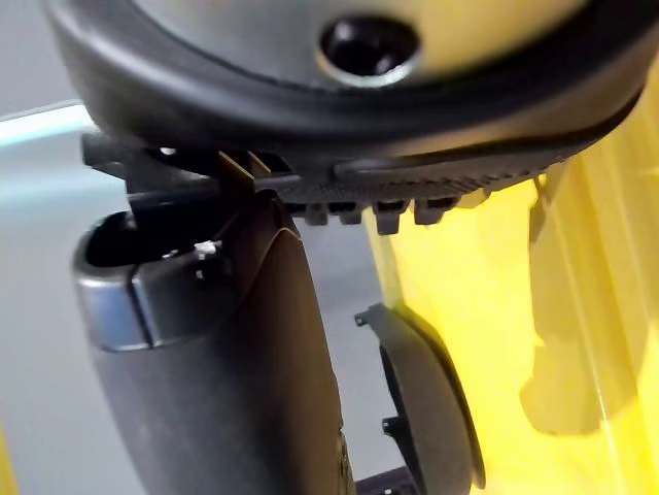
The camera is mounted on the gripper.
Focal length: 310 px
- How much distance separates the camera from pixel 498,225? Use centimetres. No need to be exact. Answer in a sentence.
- From where the picture was taken, pixel 498,225 is about 13 cm away.
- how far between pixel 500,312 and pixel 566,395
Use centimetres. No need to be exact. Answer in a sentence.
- The actual distance between pixel 500,312 and pixel 566,395 is close to 4 cm.
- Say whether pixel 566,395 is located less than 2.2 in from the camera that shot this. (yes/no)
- no
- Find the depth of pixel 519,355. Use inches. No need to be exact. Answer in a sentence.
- The z-distance from the camera to pixel 519,355 is 5 in.
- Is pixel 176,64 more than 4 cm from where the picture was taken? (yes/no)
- yes
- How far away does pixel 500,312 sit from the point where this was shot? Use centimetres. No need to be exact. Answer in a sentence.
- The range from the camera to pixel 500,312 is 14 cm.
